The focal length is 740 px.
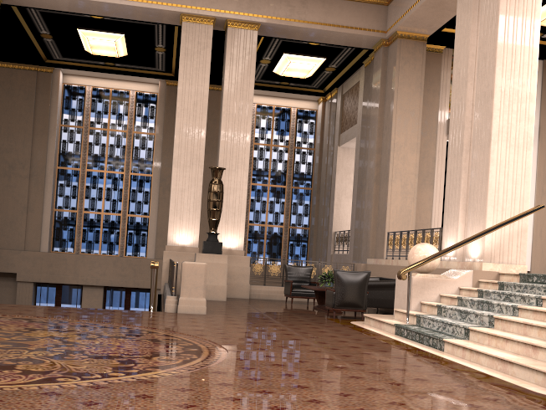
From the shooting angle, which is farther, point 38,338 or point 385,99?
point 385,99

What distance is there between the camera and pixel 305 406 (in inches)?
185

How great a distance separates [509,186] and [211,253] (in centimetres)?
675

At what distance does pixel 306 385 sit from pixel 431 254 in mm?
6047

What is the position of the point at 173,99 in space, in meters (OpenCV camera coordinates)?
(-3.14, -3.33, 23.73)

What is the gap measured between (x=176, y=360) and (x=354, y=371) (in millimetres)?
1563

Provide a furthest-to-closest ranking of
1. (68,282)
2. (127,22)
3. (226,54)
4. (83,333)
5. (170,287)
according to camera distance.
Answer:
(68,282)
(127,22)
(226,54)
(170,287)
(83,333)

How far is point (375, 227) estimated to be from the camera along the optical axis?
17.5 metres

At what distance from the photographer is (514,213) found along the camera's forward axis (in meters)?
11.2

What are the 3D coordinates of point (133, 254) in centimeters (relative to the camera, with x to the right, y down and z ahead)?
(-449, 161, 2384)

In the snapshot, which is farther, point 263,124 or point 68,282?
point 263,124

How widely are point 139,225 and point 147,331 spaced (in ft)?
51.2

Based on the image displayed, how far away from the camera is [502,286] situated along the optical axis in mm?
10244

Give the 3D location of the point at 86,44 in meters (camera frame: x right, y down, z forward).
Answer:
(-5.02, -4.30, 20.39)

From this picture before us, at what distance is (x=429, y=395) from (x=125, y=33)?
16.2 m

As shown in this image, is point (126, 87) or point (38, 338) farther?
point (126, 87)

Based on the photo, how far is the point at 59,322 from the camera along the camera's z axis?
9046 mm

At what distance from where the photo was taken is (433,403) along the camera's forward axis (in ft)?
16.5

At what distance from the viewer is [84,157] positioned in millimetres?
23797

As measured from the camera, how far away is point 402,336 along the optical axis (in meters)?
9.75

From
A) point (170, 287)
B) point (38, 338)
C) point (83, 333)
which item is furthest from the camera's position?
point (170, 287)

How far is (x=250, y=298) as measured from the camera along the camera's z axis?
1681 cm

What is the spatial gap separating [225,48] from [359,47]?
3.45 m
